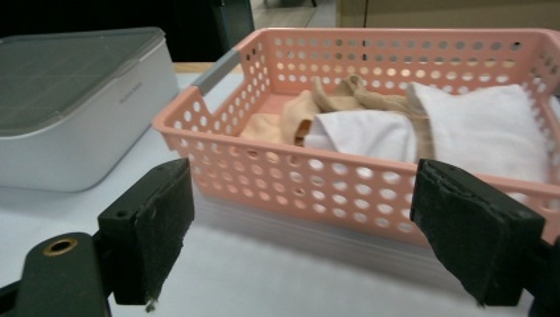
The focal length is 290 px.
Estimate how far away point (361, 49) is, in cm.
31.8
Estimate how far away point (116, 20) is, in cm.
131.0
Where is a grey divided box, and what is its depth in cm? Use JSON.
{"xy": [103, 102], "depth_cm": 28.9}
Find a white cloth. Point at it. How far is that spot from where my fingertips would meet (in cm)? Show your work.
Where the fingertips would meet: at (301, 175), depth: about 11.2 cm
White cloth: at (371, 134), depth: about 23.5 cm
Ahead = object depth - fingertip depth = 23.5 - 11.2 = 12.3 cm
Right of the fingertips: about 6.7 cm
Down from the fingertips: about -2.6 cm
Distance = sqrt(ahead^2 + right^2 + down^2) = sqrt(12.3^2 + 6.7^2 + (-2.6)^2) = 14.2 cm
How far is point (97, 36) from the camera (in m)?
0.433
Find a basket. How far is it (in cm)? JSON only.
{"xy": [345, 190], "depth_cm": 18.9}
